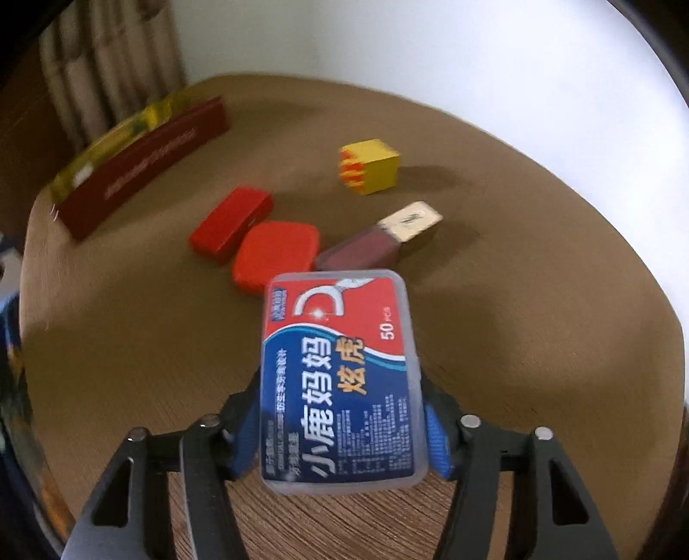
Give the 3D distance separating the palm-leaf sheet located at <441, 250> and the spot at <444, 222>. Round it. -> The camera can't see the palm-leaf sheet from here.
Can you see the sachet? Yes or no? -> No.
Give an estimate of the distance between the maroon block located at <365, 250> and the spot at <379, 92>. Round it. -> 36 centimeters.
